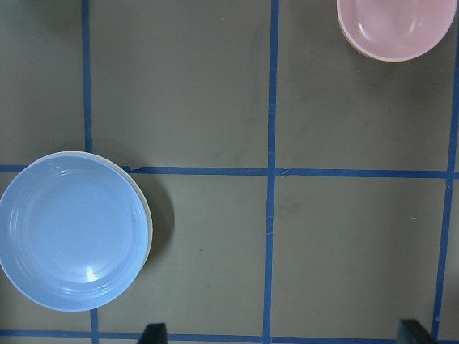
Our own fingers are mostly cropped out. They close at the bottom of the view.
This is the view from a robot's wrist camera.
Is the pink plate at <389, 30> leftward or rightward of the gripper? right
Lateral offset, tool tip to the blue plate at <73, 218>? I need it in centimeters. left 25.8 centimeters
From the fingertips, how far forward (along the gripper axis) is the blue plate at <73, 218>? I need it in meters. roughly 0.355 meters
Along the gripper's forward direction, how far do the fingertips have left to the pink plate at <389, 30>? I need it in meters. roughly 0.338 meters
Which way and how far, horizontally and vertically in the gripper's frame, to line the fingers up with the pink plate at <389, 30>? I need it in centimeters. right 15.9 centimeters and up 22.7 centimeters
